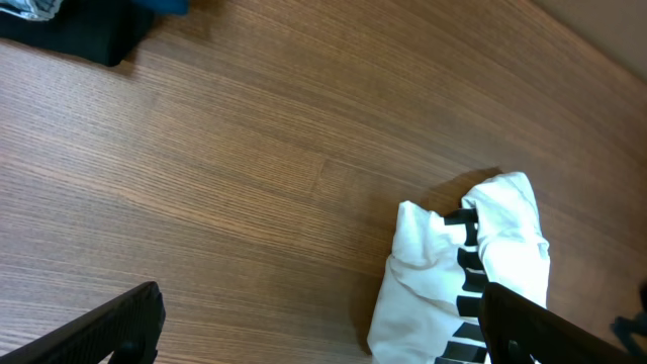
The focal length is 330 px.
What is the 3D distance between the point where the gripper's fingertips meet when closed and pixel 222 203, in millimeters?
232

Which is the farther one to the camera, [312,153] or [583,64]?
[583,64]

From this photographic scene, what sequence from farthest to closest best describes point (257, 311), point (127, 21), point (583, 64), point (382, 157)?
point (583, 64)
point (382, 157)
point (257, 311)
point (127, 21)

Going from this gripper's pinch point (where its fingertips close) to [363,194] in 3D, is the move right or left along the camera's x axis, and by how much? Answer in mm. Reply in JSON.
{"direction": "right", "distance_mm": 43}

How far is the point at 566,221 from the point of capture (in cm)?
45.4

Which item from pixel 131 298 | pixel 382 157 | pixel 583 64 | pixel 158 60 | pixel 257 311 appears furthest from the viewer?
pixel 583 64

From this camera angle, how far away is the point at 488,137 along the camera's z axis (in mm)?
403

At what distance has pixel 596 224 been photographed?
18.65 inches

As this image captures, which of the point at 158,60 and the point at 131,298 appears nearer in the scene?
the point at 131,298

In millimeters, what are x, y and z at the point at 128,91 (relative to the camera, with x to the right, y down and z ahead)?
(-167, -78, 279)

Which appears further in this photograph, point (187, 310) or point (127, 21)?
point (187, 310)

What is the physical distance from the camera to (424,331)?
321 mm

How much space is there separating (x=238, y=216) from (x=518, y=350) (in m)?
0.266

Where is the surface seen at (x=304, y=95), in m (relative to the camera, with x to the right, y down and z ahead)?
(-0.019, -0.087, 0.327)

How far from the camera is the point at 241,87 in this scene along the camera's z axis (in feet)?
1.010

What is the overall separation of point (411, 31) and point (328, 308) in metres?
0.315

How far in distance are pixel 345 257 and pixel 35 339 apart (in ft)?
0.904

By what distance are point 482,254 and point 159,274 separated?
317 mm

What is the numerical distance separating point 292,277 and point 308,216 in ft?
0.208

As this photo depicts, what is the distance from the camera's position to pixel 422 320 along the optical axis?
32.2cm

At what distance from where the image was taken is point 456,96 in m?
0.385

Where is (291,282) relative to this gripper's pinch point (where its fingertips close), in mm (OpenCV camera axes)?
(-32, 67, 237)

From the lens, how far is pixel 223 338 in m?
0.313

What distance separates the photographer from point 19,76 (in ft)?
0.836

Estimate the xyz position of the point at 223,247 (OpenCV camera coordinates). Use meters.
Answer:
(-0.095, 0.061, 0.309)

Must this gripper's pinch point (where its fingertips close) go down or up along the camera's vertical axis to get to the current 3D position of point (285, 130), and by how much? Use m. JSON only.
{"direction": "up", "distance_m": 0.085}

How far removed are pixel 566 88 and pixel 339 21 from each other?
0.334 meters
